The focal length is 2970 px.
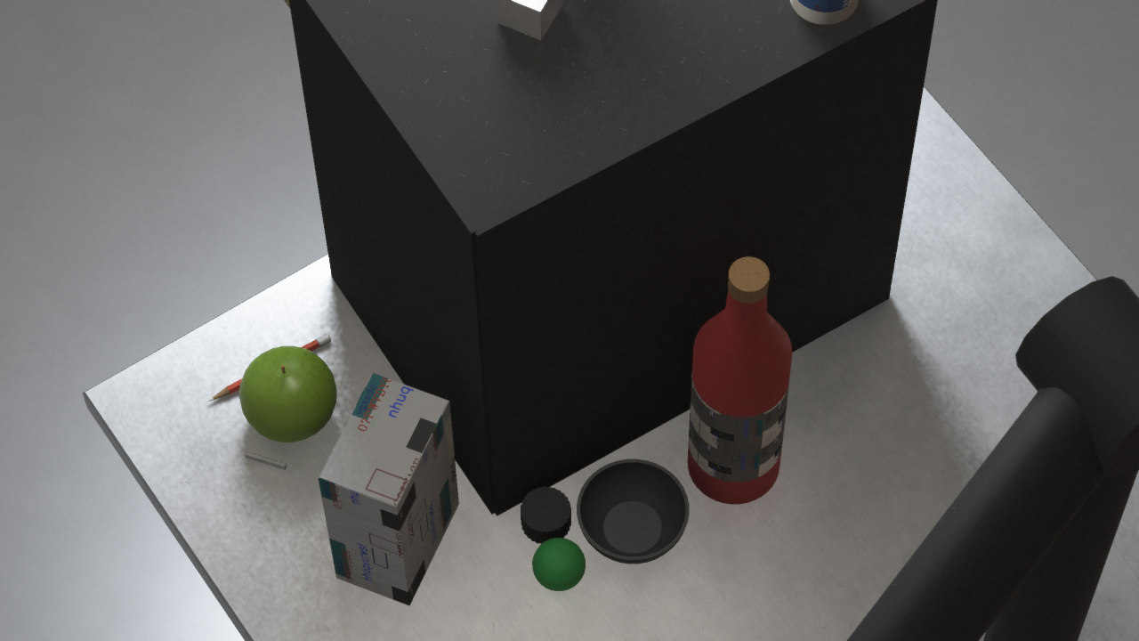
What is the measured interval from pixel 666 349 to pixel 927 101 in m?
0.418

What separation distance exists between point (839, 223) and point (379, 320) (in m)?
0.391

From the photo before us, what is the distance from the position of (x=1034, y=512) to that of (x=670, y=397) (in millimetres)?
725

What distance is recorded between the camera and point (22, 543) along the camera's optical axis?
317.1 centimetres

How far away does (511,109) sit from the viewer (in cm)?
209.7

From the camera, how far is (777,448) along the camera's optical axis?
7.790 feet

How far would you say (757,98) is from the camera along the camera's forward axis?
2115 millimetres

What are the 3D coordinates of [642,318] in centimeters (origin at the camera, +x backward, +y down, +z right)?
(-228.7, -0.2, 5.7)

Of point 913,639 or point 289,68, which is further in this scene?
point 289,68

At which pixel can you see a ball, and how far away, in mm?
(559, 564), 2353 mm

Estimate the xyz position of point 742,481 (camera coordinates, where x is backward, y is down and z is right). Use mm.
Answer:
(-2388, 129, 139)

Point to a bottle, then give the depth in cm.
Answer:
(739,393), 226.1 cm

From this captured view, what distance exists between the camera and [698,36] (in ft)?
6.980

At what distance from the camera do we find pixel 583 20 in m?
2.136

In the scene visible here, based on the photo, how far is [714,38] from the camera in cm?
212.6

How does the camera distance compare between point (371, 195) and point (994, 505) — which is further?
point (371, 195)

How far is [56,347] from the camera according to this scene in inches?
129.58

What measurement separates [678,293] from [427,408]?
212 mm

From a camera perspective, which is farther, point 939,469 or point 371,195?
point 939,469
